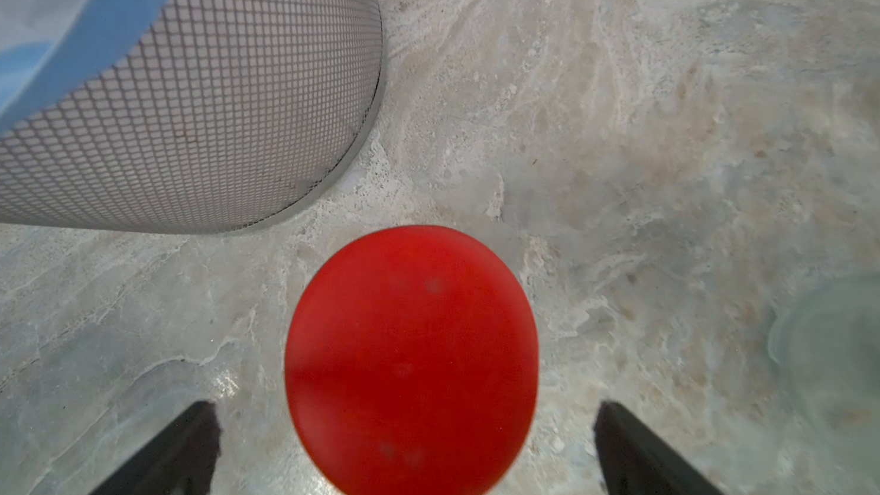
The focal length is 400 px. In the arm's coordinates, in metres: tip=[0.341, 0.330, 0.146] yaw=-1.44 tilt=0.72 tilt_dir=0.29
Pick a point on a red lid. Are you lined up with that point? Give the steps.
Red lid: at (411, 366)
Spot straight below the gripper: (415, 421)
Offset right in the picture ≈ -0.001 m
Offset up in the picture ≈ 0.011 m
Picture right, in the arm's axes = (cos(yaw), sin(yaw)) = (cos(-1.44), sin(-1.44)) = (0.130, -0.991)
Picture up, in the arm's axes = (-sin(yaw), cos(yaw)) = (0.991, 0.130)
Move = offset right × picture right + offset up × picture up = -0.001 × (0.130, -0.991) + 0.011 × (0.991, 0.130) = (0.011, 0.002) m
Target = tip + move = (0.341, 0.330) + (0.011, 0.002) = (0.352, 0.332) m
Length of the move = √(0.011² + 0.002²) = 0.011 m
Lined up (within 0.02 m)? 0.011 < 0.02, so yes
